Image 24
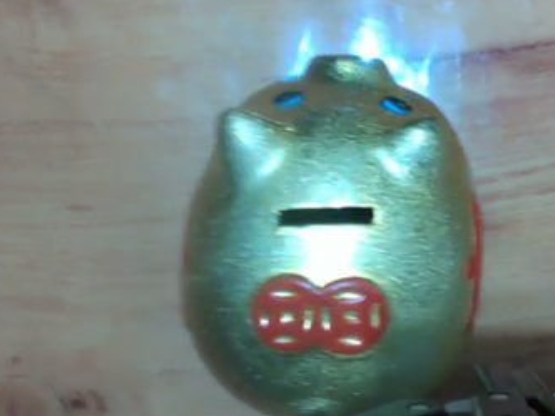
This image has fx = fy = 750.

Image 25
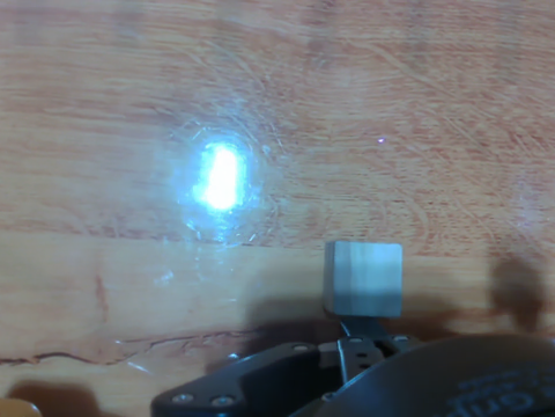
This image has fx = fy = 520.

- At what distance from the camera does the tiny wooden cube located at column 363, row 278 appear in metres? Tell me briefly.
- 0.22 m, roughly.
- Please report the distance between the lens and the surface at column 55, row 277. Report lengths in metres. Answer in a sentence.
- It's 0.23 m away.
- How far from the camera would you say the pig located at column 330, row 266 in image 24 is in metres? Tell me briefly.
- Looks like 0.28 m.
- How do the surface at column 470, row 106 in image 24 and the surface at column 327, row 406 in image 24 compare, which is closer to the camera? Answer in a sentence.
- The surface at column 327, row 406 in image 24 is in front.
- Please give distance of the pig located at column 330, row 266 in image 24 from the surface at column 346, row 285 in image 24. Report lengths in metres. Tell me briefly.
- Around 0.01 m, point to point.
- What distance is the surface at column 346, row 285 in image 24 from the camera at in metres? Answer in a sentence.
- It's about 0.28 m away.
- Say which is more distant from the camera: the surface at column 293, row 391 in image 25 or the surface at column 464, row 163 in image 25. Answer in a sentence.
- The surface at column 464, row 163 in image 25 sits farther back.
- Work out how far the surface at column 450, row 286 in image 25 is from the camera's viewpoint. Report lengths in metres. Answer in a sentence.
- It's roughly 0.24 m from the lens.
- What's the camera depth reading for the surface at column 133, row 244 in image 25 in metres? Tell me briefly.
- Around 0.24 m.
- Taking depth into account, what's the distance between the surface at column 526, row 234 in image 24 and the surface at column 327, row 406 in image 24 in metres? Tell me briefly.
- 0.16 m or so.
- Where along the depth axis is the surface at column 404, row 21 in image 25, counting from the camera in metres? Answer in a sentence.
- It's roughly 0.25 m from the lens.
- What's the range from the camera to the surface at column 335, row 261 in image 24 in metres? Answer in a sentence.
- The surface at column 335, row 261 in image 24 sits about 0.28 m away.
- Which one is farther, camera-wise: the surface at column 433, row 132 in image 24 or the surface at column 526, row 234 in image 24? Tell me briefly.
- The surface at column 526, row 234 in image 24, I'd say.
